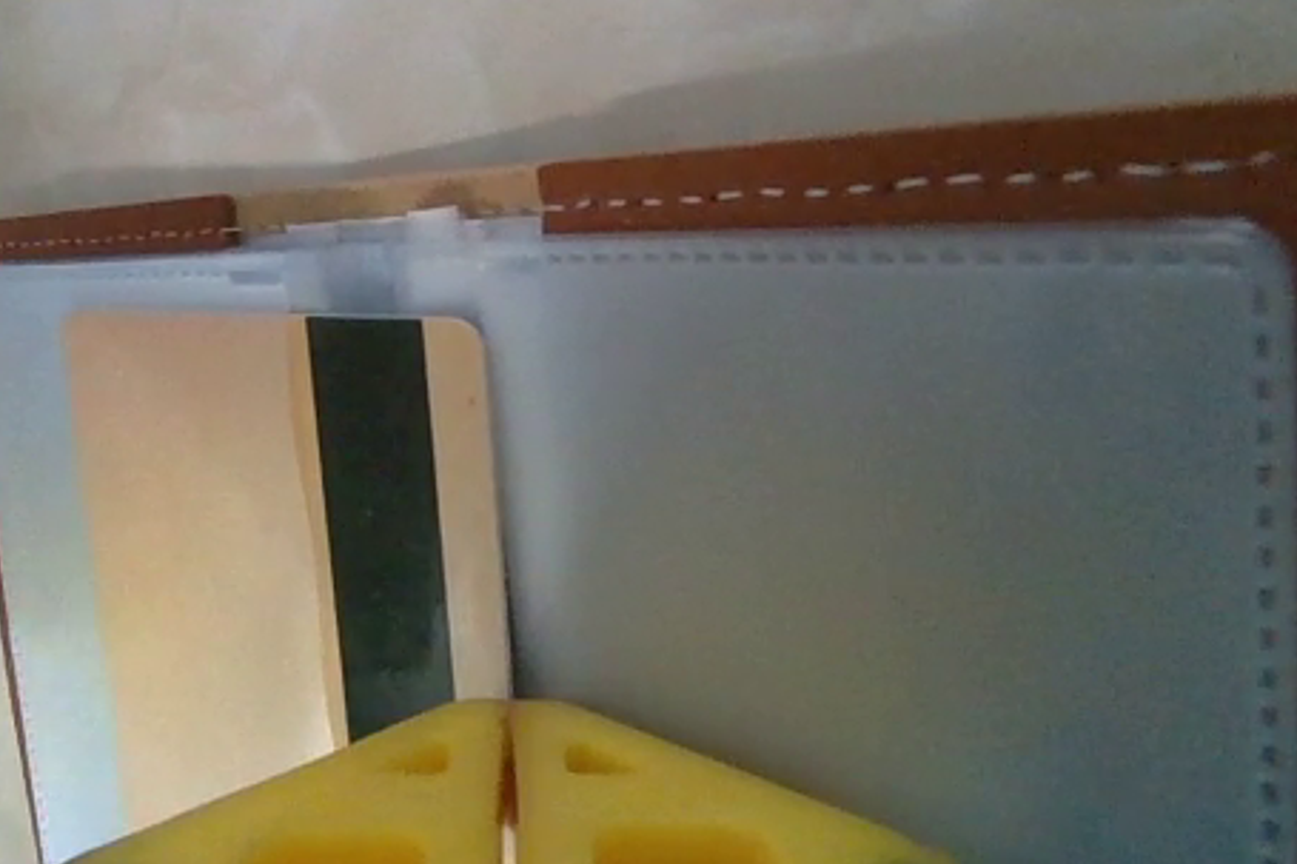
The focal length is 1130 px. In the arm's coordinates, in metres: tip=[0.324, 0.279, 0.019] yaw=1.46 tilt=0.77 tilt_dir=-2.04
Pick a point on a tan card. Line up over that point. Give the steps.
Tan card: pixel (178, 523)
Where the gripper would land: (571, 720)
Offset right in the image ~ -0.041 m
Offset up in the image ~ 0.012 m
Image right, in the arm's axes = (cos(yaw), sin(yaw)) = (cos(1.46), sin(1.46)) = (0.111, 0.994)
Image up, in the arm's axes = (-sin(yaw), cos(yaw)) = (-0.994, 0.111)
Move = offset right * image right + offset up * image up = -0.041 * (0.111, 0.994) + 0.012 * (-0.994, 0.111) = (-0.016, -0.039) m
Goal = tip + move = (0.324, 0.279) + (-0.016, -0.039) = (0.308, 0.240) m
Length of the move = sqrt((-0.016)**2 + (-0.039)**2) = 0.042 m
Already lined up (within 0.02 m)? 0.042 >= 0.02, so no
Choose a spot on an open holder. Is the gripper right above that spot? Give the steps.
Open holder: pixel (962, 166)
Where the gripper would land: (571, 720)
Offset right in the image ~ 0.033 m
Offset up in the image ~ 0.050 m
Image right, in the arm's axes = (cos(yaw), sin(yaw)) = (cos(1.46), sin(1.46)) = (0.111, 0.994)
Image up, in the arm's axes = (-sin(yaw), cos(yaw)) = (-0.994, 0.111)
Move = offset right * image right + offset up * image up = 0.033 * (0.111, 0.994) + 0.050 * (-0.994, 0.111) = (-0.046, 0.038) m
Goal = tip + move = (0.324, 0.279) + (-0.046, 0.038) = (0.278, 0.317) m
Length of the move = sqrt((-0.046)**2 + 0.038**2) = 0.060 m
Lined up (within 0.02 m)? 0.060 >= 0.02, so no
